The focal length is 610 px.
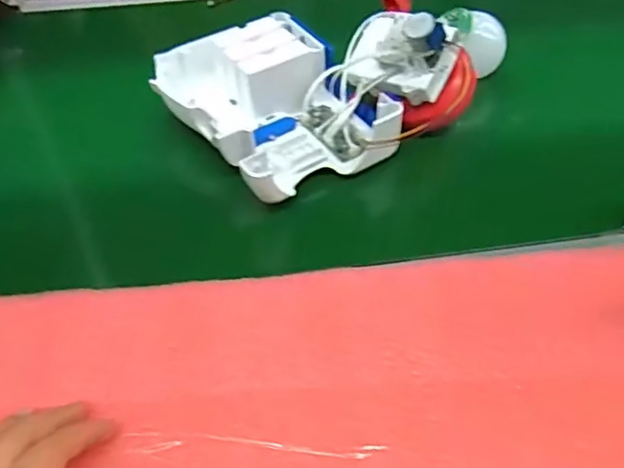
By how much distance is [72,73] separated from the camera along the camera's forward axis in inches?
29.82

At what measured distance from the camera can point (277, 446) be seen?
1.107 ft

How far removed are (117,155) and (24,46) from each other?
223 millimetres

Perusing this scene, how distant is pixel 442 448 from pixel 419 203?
1.070 ft

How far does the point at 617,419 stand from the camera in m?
0.33

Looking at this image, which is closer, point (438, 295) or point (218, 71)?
point (438, 295)

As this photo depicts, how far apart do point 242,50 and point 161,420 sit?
291 mm

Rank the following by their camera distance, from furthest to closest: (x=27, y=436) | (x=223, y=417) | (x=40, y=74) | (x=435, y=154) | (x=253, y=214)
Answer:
(x=40, y=74)
(x=435, y=154)
(x=253, y=214)
(x=223, y=417)
(x=27, y=436)

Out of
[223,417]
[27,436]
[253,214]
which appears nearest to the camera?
[27,436]

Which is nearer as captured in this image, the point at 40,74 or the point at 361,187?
the point at 361,187

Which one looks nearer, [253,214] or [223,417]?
[223,417]

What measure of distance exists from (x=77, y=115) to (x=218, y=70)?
0.34m

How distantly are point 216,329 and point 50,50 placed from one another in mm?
500

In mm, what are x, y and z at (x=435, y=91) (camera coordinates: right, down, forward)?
(97, -113, 471)

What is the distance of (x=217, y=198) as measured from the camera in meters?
0.52

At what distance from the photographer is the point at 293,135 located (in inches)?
19.46

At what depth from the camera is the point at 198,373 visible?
36.6 cm

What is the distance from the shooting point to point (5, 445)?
310mm

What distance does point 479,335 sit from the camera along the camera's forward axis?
36.9 centimetres

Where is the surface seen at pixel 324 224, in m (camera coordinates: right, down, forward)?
(0.011, -0.008, 0.507)

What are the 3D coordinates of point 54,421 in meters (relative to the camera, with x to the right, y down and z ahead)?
(-0.130, 0.095, 0.322)

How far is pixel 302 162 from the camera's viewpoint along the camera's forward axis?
1.558 ft

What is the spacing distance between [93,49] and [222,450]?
602 millimetres
